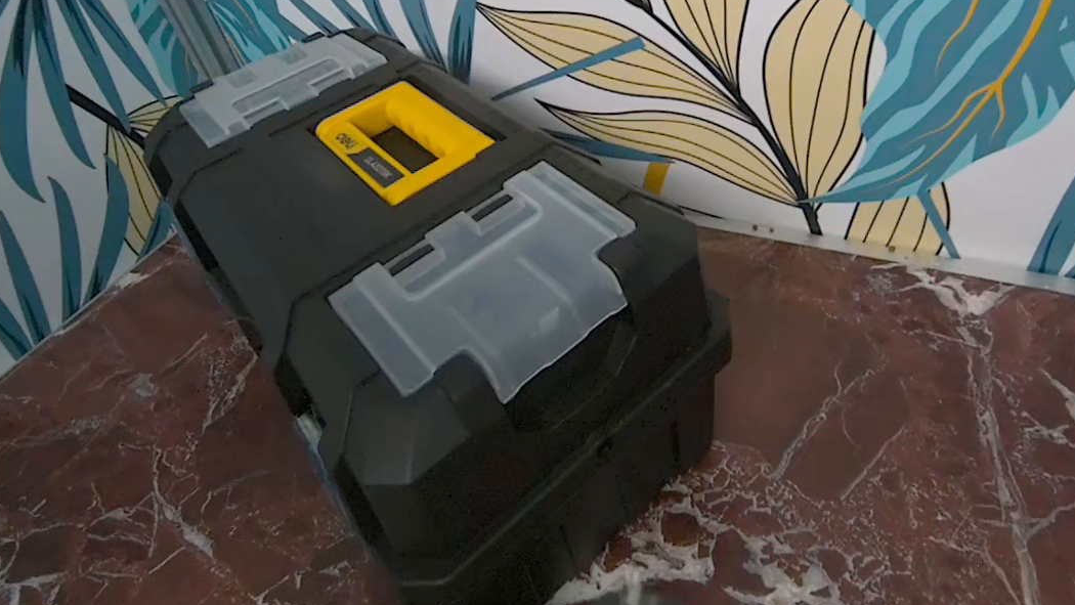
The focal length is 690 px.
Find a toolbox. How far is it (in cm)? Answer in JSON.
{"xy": [480, 317], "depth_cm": 30.2}
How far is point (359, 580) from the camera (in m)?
0.418
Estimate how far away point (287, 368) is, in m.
0.325
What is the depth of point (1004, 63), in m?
0.467
